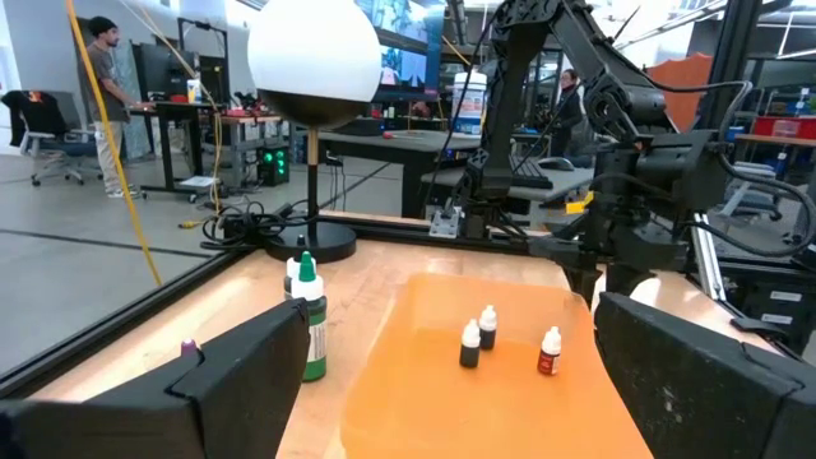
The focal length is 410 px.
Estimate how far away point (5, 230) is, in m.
2.940
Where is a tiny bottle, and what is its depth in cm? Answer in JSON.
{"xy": [468, 355], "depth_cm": 40.5}
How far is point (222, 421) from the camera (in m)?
0.066
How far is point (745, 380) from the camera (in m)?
0.063
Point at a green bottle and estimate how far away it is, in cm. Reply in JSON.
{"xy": [307, 286], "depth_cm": 35.7}
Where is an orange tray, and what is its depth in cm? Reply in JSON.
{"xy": [431, 408], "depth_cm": 35.5}
